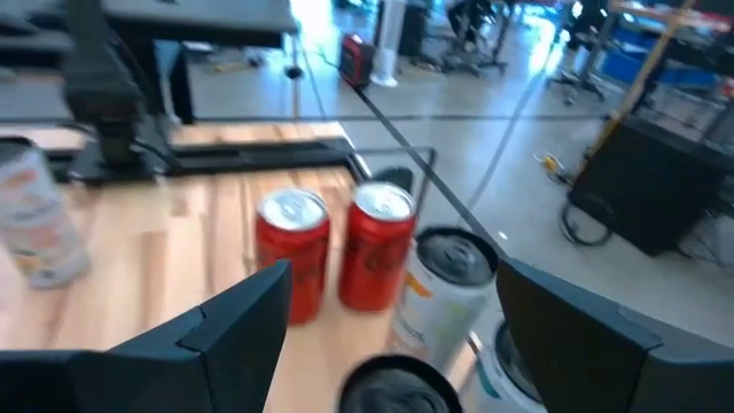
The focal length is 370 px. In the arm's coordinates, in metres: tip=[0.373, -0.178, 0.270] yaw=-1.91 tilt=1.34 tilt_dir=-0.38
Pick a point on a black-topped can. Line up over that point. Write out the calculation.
Black-topped can: at (393, 384)
Spot straight below the gripper: below the image
Gap right in the image ~ 0.016 m
Gap up in the image ~ 0.013 m
Image right, in the arm's axes = (cos(yaw), sin(yaw)) = (cos(-1.91), sin(-1.91)) = (-0.333, -0.943)
Image up, in the arm's axes = (-sin(yaw), cos(yaw)) = (0.943, -0.333)
Move = gap right * image right + gap up * image up = 0.016 * (-0.333, -0.943) + 0.013 * (0.943, -0.333) = (0.007, -0.019) m
Target = tip + move = (0.373, -0.178) + (0.007, -0.019) = (0.380, -0.197) m
Distance to move = sqrt(0.007**2 + (-0.019)**2) = 0.02025 m
Lined up to begin with (within 0.02 m)? 0.02025 >= 0.02, so no
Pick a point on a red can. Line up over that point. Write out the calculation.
Red can: at (291, 224)
Spot straight below the gripper: below the image
Gap right in the image ~ -0.051 m
Gap up in the image ~ 0.152 m
Image right, in the arm's axes = (cos(yaw), sin(yaw)) = (cos(-1.91), sin(-1.91)) = (-0.333, -0.943)
Image up, in the arm's axes = (-sin(yaw), cos(yaw)) = (0.943, -0.333)
Move = gap right * image right + gap up * image up = -0.051 * (-0.333, -0.943) + 0.152 * (0.943, -0.333) = (0.160, -0.003) m
Target = tip + move = (0.373, -0.178) + (0.160, -0.003) = (0.533, -0.181) m
Distance to move = sqrt(0.160**2 + (-0.003)**2) = 0.160 m
Lined up to begin with (within 0.02 m)? 0.160 >= 0.02, so no
